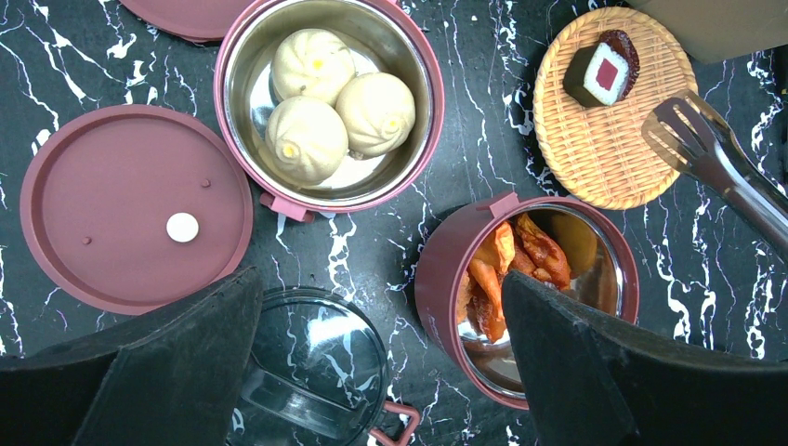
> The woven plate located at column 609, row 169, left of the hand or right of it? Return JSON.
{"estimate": "right"}
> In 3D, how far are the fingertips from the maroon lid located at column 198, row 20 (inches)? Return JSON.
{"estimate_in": 9.7}
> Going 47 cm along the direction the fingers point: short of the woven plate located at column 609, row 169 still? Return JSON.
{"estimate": false}
